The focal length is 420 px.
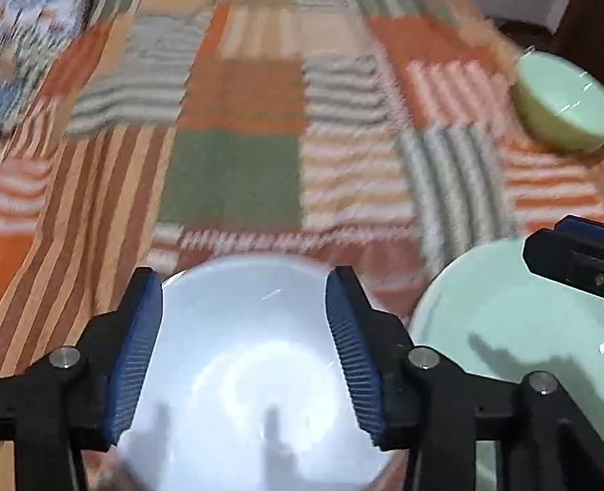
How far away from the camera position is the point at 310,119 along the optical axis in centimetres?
36.5

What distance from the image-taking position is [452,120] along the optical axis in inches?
14.35

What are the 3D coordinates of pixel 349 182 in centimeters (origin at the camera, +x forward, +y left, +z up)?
(32.6, -3.7, 4.9)

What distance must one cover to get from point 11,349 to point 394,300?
0.26 m

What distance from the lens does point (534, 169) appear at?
365mm

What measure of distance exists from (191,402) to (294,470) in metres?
0.07

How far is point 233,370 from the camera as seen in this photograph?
0.23 meters

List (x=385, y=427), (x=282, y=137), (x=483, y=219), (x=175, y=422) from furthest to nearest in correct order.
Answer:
1. (x=282, y=137)
2. (x=483, y=219)
3. (x=175, y=422)
4. (x=385, y=427)

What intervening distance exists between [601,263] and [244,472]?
0.617 feet

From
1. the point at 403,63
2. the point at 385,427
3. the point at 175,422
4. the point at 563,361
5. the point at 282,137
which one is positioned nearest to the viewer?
the point at 385,427

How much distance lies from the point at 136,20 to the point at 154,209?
0.37 metres

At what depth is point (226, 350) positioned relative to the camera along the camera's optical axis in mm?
236

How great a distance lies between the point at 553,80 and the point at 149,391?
523 millimetres

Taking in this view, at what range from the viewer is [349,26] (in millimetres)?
522

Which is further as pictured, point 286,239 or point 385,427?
point 286,239

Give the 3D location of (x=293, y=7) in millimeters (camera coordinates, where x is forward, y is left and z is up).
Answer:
(549, 5, 349)

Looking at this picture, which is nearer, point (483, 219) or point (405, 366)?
point (405, 366)

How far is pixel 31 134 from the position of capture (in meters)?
0.38

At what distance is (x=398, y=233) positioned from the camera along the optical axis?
30.0 centimetres

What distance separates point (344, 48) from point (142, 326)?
0.44 metres

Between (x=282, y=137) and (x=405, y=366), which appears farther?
(x=282, y=137)

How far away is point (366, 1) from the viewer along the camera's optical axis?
57.7cm

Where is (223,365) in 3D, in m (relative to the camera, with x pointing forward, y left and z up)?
(0.233, 0.043, -0.070)
